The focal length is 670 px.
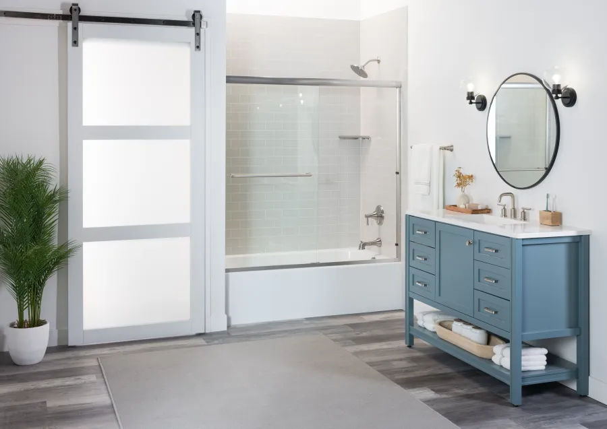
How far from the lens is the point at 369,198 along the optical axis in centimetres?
520

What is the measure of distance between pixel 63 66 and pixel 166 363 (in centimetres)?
196

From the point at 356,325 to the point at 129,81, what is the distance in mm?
2260

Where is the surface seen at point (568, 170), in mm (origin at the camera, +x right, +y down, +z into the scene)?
(1367, -229, 3453)

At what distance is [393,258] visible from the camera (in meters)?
5.26

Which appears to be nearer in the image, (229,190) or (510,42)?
(510,42)

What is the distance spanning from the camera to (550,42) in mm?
3541

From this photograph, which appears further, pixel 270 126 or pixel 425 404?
pixel 270 126

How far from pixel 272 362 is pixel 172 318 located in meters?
0.99

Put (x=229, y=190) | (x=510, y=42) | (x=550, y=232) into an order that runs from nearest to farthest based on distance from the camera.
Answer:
(x=550, y=232), (x=510, y=42), (x=229, y=190)

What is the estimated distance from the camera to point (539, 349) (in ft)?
11.1

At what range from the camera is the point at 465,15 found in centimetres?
431

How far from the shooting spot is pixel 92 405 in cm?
327

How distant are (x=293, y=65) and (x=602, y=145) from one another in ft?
10.3

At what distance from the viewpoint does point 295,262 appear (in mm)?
4953

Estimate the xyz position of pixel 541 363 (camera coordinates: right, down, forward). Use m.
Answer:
(1.18, 0.74, 3.34)

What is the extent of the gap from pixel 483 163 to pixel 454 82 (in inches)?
24.8

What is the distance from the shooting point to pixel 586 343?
11.0ft

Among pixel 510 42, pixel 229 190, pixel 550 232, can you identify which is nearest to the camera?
pixel 550 232

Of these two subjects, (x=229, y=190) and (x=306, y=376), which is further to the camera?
(x=229, y=190)

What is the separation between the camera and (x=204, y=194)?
454 cm

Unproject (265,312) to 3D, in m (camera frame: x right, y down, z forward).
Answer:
(-0.27, 0.71, 4.82)

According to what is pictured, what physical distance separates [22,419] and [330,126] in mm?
2931
